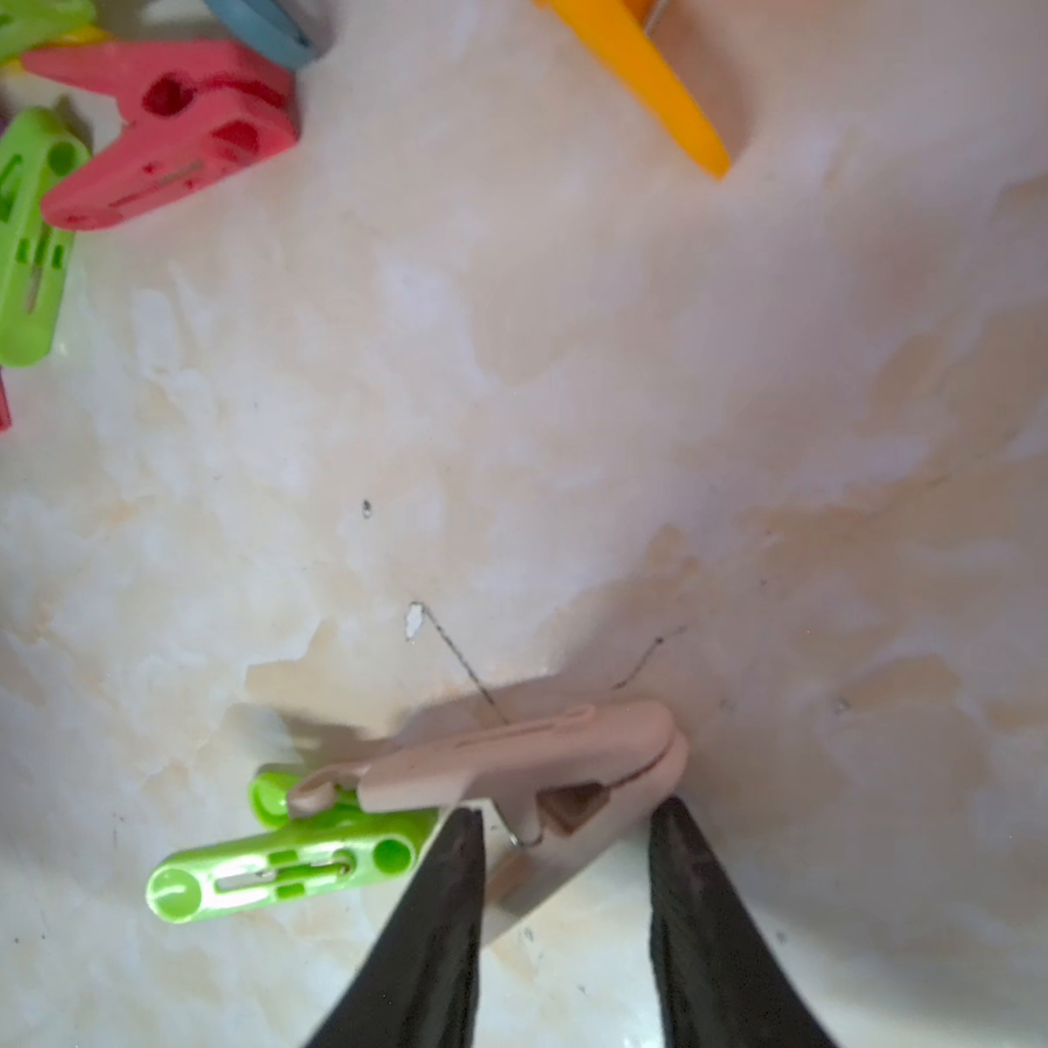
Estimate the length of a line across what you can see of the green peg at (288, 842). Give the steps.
Physical span ≈ 2.8 cm
Endpoints: (273, 772), (301, 899)
Span in the image = √((301 - 273)² + (899 - 772)²) = 130 px
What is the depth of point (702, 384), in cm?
8.6
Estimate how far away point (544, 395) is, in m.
0.10
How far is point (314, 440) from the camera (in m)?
0.11
